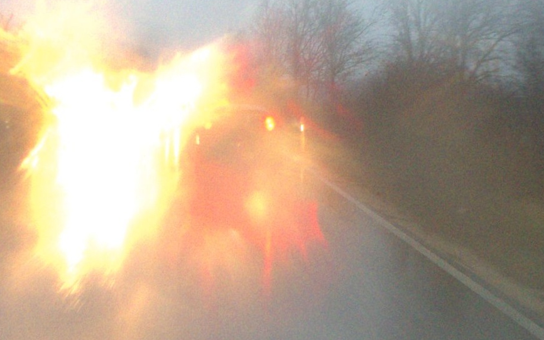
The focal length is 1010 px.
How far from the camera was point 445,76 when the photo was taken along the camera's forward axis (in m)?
26.9

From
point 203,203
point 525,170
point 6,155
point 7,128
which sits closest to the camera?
point 203,203

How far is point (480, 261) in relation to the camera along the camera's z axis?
10.3 meters

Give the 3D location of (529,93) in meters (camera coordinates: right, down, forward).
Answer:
(4.72, -1.34, 18.74)

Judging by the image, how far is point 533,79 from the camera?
19378mm

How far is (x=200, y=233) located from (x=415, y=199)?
157 inches

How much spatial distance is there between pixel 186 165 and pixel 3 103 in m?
14.8

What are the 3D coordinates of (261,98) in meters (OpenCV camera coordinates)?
(-0.18, -1.22, 17.89)

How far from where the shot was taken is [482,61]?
27.1m

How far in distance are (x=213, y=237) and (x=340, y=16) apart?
33.3 metres

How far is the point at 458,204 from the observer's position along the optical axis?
16.3 meters

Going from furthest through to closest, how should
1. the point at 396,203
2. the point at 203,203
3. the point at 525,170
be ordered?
1. the point at 525,170
2. the point at 203,203
3. the point at 396,203

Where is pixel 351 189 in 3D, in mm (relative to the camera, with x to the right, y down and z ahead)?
(1437, 324, 18571)

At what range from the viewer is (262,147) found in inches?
715

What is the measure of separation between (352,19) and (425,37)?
22.7 metres

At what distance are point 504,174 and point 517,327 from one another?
15.6 metres

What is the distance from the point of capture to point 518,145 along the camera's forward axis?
19.6m

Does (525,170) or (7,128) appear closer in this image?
(525,170)

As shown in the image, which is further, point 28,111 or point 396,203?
point 28,111

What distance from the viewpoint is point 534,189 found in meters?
19.5

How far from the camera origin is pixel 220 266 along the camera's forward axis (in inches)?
714

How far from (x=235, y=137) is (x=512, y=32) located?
610 centimetres
